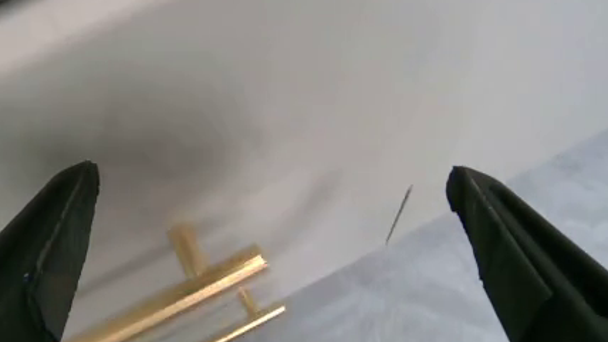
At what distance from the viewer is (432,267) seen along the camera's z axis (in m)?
0.648

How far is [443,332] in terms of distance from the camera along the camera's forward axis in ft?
2.026

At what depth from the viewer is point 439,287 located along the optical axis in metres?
0.639

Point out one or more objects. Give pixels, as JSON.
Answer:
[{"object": "gold handle", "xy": [165, 311]}]

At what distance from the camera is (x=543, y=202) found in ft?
2.222

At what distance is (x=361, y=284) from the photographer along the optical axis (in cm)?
64.4
